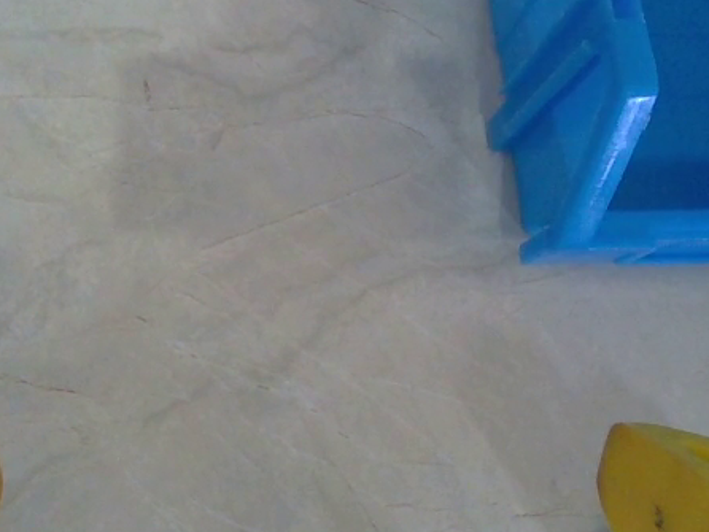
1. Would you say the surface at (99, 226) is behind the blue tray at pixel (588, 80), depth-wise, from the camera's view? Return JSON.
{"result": true}
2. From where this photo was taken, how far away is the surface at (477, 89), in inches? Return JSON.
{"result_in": 12.1}
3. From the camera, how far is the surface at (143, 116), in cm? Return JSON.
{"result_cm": 28.0}
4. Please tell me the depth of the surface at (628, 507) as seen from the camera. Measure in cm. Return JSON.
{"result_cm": 9.3}
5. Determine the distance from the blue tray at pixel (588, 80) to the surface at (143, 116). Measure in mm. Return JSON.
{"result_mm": 189}
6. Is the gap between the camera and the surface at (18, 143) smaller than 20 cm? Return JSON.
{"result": false}
